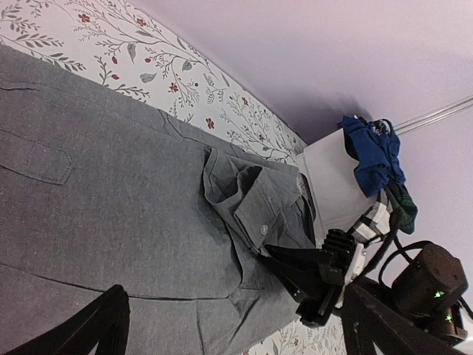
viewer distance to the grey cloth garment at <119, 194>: 17.7 centimetres
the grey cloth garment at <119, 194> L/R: Left
